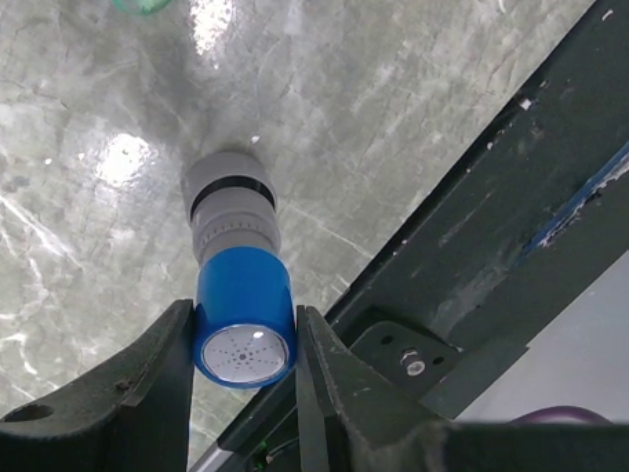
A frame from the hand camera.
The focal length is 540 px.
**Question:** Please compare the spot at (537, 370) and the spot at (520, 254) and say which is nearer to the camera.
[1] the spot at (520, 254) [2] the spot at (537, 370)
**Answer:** [1] the spot at (520, 254)

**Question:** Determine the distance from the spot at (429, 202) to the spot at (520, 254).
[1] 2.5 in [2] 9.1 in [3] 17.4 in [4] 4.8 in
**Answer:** [1] 2.5 in

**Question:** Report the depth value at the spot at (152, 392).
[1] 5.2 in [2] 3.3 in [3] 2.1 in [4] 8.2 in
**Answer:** [2] 3.3 in

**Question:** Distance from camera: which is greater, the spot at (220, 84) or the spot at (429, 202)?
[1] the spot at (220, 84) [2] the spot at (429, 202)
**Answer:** [2] the spot at (429, 202)

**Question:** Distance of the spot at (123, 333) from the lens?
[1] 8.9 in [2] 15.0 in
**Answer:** [1] 8.9 in

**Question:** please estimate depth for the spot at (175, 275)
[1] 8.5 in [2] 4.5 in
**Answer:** [1] 8.5 in

